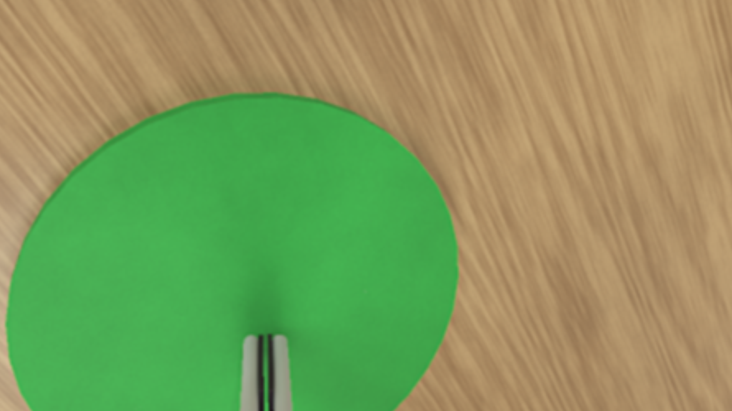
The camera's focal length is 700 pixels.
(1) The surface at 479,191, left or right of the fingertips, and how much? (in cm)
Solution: About 5.1 cm to the right, I think.
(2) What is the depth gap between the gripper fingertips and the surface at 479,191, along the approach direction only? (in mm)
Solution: 17 mm in the pointing direction.
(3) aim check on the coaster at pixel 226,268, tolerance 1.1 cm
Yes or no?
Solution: no
